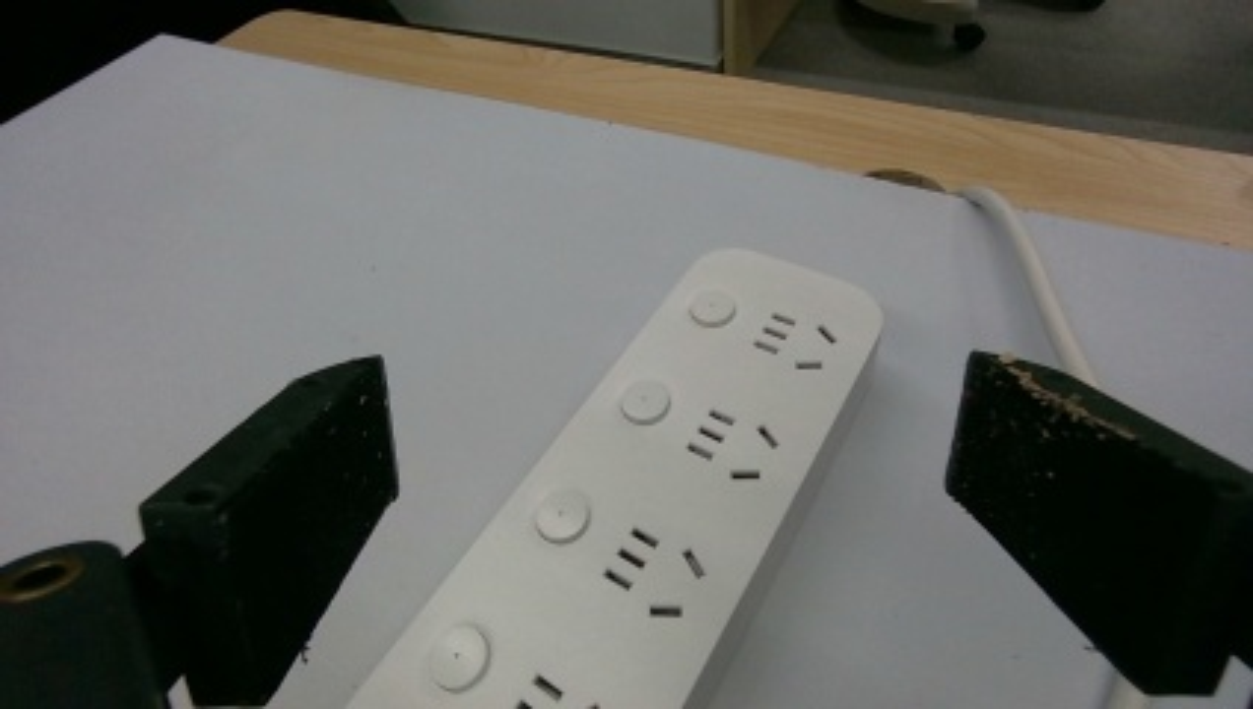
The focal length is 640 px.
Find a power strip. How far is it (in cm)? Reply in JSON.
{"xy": [651, 500], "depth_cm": 17.6}
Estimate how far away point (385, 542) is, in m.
0.210
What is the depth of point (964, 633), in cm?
17.4
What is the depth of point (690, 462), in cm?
18.3
